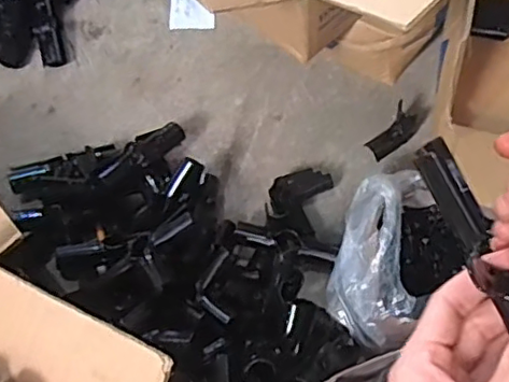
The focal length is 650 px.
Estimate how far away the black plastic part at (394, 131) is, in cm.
88.9
